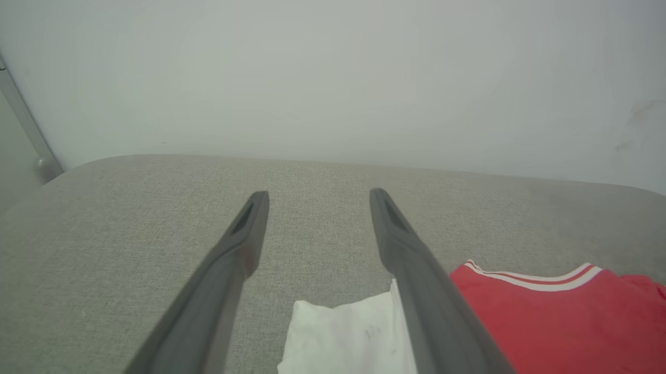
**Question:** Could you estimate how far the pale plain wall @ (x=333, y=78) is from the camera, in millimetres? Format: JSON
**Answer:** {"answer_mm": 494}

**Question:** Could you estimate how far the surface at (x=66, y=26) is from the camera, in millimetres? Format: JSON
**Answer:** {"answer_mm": 429}

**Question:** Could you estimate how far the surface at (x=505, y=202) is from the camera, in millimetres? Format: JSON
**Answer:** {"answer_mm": 351}

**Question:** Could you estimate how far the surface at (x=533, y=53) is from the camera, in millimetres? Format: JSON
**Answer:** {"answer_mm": 477}

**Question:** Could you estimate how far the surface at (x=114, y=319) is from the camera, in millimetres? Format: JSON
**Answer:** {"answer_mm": 182}

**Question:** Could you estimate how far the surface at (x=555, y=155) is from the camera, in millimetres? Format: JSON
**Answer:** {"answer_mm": 608}

